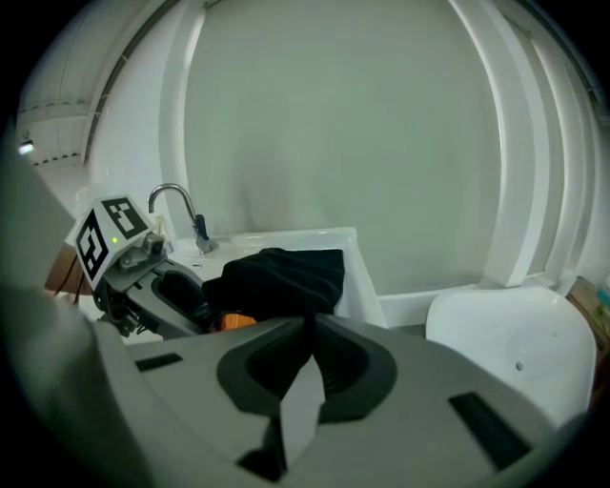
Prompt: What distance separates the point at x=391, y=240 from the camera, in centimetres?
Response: The distance from the camera to the point at x=391, y=240 is 51.6cm.

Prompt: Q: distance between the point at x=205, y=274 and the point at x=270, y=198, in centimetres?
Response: A straight line from the point at x=205, y=274 to the point at x=270, y=198 would be 36.1cm long.

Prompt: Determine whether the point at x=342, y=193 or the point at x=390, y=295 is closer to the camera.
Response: Comparing the point at x=342, y=193 with the point at x=390, y=295, the nearer to the camera is the point at x=342, y=193.

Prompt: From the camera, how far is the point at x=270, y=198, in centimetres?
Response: The point at x=270, y=198 sits 53.6cm from the camera.

